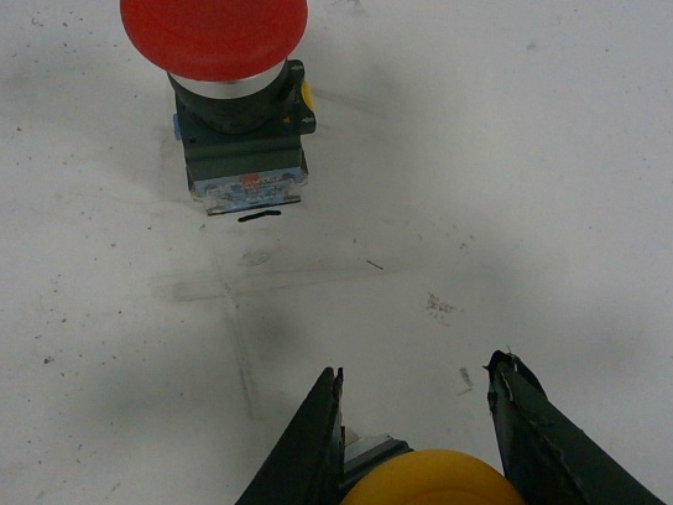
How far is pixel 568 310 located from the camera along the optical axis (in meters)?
0.167

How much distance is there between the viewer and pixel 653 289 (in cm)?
17.2

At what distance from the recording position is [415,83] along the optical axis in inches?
7.58

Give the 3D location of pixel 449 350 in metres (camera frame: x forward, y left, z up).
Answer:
(0.158, -0.037, -0.032)

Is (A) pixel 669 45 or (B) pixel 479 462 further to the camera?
(A) pixel 669 45

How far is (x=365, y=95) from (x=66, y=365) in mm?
137

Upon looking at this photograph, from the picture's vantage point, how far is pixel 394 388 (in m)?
0.153

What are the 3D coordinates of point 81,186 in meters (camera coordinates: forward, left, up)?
(0.167, 0.085, 0.022)

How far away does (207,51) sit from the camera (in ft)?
0.333

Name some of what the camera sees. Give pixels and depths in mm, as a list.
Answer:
- red-capped button (214, 16): 104 mm

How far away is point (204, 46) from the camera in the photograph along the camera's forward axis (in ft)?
0.333

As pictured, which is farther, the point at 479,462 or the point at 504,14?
the point at 504,14

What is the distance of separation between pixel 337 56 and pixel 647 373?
161mm

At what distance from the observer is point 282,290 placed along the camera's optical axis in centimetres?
16.1

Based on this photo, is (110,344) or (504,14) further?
(504,14)

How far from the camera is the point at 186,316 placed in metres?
0.156

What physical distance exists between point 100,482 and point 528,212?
16.3 centimetres

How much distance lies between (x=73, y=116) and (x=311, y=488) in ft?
0.528
